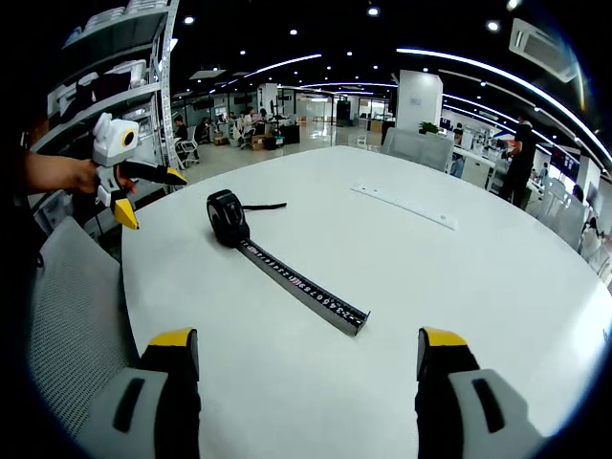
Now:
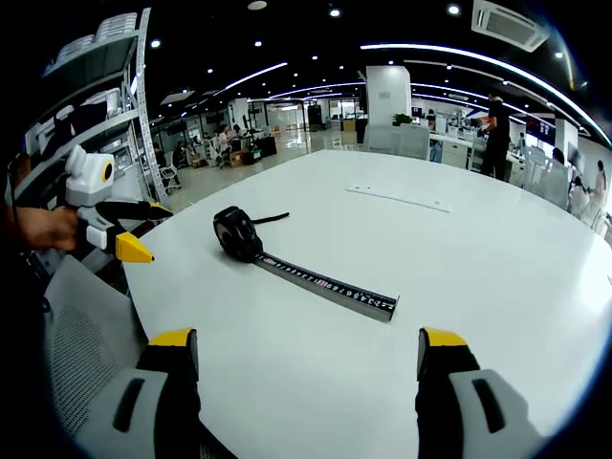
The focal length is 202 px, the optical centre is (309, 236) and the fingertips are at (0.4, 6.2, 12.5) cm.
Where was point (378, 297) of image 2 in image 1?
[348, 308]
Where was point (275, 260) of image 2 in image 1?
[258, 249]
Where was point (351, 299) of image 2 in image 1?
[320, 304]
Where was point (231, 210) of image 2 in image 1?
[224, 193]
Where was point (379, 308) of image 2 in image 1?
[346, 320]
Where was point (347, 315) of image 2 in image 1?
[315, 320]
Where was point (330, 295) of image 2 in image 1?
[301, 295]
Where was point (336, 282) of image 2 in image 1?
[309, 283]
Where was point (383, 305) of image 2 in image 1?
[352, 318]
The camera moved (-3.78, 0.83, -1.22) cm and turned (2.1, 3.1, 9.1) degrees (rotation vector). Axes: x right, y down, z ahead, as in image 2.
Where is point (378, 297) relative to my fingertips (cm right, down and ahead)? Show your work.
Match in image 1: (348, 308)
Lens distortion: too large to triangulate
Depth by eye ≈ 22.7 cm
Right of the camera ≈ 8.3 cm
Down from the camera ≈ 7.5 cm
Offset = (right, down, depth) - fingertips = (8.3, 7.5, 22.7) - (0.4, 6.2, 12.5) = (7.9, 1.3, 10.2) cm
If I closed now, would that point be between the fingertips? no
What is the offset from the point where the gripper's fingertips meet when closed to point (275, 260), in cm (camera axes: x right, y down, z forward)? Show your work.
Match in image 1: (258, 249)
Lens distortion: small
Corrected for the turn = (258, 249) rotated by (-2.1, -3.1, -9.1) degrees = (249, 266)
Disparity in x = 249 - 275 = -26 px
Pixels from centre = 249 - 309 = -60 px
Depth = (focal length · move right - pixels from centre · move ahead) / disparity = (202 · (-3.78) - (-60) · (-1.22)) / (-26) = (-763.56 - 73.2) / (-26) = -836.76 / (-26) = 32.2 cm
Right of the camera = (x - centre x) · depth / focal length = (275 - 309) · 32.2 / 202 = -5.4 cm
Down from the camera = (y - centre y) · depth / focal length = (260 - 236) · 32.2 / 202 = 3.8 cm
Offset = (right, down, depth) - fingertips = (-5.4, 3.8, 32.2) - (0.4, 6.2, 12.5) = (-5.8, -2.4, 19.7) cm
If I closed now, would that point be between the fingertips? no
